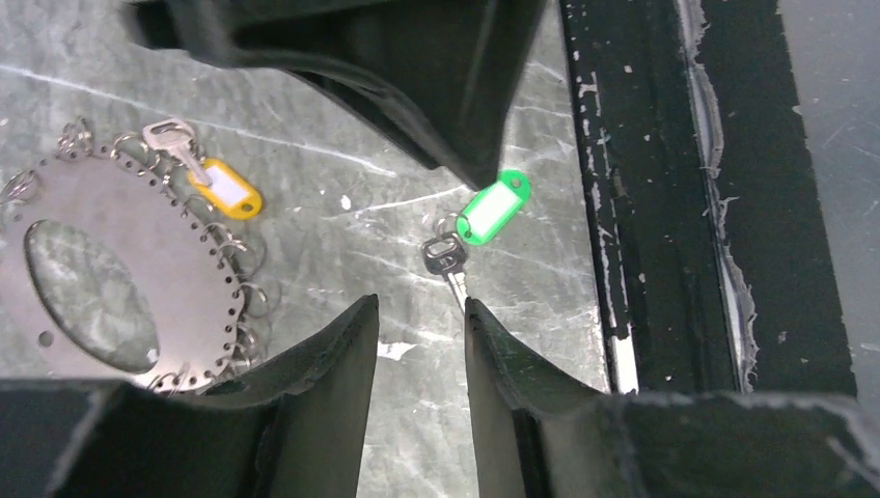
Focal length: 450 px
> From the camera's view, does putting your hand on the right side of the yellow tag seen at [230, 192] and pushing move the yellow tag seen at [230, 192] toward the green tag seen at [499, 201]?
no
> For someone standing behind the camera and facing the same way, is the green tag seen at [499, 201] to their right or left of the yellow tag seen at [230, 192]?
right
